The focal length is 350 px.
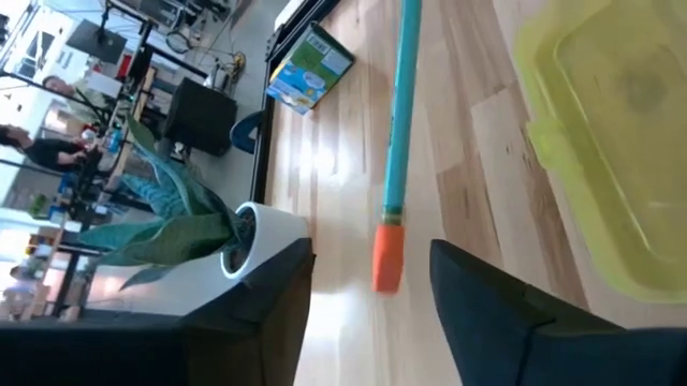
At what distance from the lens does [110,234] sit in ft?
1.158

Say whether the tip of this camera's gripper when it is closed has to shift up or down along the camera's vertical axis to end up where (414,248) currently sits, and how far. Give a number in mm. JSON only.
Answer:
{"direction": "down", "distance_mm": 27}

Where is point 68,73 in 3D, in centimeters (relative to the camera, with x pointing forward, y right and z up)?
(392.1, -316.9, 140.0)

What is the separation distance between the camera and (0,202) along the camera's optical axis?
349.0 cm

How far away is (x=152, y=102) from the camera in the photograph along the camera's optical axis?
379.7cm

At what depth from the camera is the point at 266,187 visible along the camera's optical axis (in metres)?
0.577

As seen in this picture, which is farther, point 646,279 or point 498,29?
point 498,29

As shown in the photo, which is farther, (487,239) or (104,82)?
(104,82)

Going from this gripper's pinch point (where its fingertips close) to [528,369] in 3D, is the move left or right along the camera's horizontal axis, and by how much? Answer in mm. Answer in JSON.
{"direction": "right", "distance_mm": 22}

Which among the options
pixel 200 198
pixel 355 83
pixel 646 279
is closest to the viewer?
pixel 646 279

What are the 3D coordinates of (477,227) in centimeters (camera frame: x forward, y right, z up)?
(26.6, 10.0, -2.4)

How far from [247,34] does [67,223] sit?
2.938m

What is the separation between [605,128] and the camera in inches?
8.62

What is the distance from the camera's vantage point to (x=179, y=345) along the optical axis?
0.035 m

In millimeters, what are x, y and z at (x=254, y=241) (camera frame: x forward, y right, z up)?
(387, -101, -51)

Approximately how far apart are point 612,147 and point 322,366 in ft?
0.996

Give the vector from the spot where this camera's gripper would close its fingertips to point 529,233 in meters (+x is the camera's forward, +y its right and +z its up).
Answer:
(0.125, 0.114, -0.006)

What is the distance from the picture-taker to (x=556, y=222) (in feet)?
0.735

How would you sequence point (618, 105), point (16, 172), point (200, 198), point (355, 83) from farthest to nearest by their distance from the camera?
point (16, 172), point (355, 83), point (200, 198), point (618, 105)

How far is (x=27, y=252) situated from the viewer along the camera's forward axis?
3.526 metres

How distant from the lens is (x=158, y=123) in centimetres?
381.8

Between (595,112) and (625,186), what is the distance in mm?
56

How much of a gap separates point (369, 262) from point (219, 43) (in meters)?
4.817

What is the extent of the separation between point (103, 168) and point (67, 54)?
1.500 meters

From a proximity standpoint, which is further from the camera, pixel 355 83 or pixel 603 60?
pixel 355 83

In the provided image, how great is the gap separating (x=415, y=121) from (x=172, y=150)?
3.834 meters

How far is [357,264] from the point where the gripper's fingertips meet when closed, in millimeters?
249
